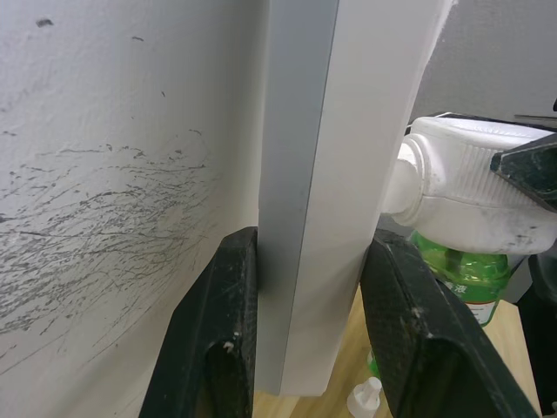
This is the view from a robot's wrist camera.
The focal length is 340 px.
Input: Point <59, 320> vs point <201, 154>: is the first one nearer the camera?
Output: Yes.
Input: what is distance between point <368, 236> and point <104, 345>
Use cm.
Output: 8 centimetres.
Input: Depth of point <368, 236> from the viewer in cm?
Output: 8 centimetres.
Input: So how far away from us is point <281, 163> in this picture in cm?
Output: 7 centimetres.
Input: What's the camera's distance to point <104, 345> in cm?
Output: 10 centimetres.
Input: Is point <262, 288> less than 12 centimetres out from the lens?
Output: Yes.
